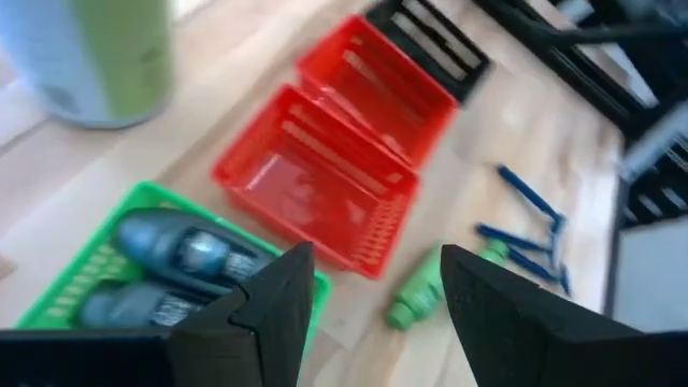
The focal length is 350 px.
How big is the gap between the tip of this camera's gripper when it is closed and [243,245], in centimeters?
14.6

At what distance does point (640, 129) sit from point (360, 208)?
558 millimetres

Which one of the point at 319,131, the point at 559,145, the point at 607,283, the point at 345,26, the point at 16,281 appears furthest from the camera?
the point at 559,145

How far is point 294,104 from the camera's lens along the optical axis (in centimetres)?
31.4

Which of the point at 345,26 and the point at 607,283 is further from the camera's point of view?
the point at 607,283

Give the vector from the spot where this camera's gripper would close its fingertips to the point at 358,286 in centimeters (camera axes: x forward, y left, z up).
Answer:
(21.5, -0.1, -6.4)

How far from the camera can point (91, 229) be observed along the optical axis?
0.851 ft

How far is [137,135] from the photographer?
29.5 centimetres

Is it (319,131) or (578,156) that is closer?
(319,131)

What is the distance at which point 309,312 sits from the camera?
0.10m

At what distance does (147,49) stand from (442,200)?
313 millimetres

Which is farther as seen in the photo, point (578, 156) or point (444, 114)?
point (578, 156)

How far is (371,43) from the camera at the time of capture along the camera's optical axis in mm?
381

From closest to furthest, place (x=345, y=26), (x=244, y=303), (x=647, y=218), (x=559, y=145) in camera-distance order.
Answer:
1. (x=244, y=303)
2. (x=345, y=26)
3. (x=559, y=145)
4. (x=647, y=218)

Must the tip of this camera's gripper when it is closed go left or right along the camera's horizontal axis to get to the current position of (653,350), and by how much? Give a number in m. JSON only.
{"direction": "right", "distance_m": 0.026}

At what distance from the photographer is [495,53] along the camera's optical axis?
1.780 feet

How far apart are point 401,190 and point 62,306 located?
10.35 inches

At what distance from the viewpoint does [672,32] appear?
484mm

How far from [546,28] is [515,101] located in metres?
0.17

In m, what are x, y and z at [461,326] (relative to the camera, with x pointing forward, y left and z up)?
(0.091, -0.030, -0.034)

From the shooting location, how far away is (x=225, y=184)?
0.822ft

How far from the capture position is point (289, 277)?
3.12 inches

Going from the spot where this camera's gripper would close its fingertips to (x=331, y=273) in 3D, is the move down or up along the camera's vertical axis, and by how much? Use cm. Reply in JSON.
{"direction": "down", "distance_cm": 5.1}

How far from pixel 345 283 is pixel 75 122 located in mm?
259

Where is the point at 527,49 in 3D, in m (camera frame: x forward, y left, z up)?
(0.582, -0.304, 0.248)

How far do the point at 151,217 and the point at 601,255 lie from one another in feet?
1.77

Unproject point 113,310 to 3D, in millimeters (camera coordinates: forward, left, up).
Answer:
(194, 131, -64)
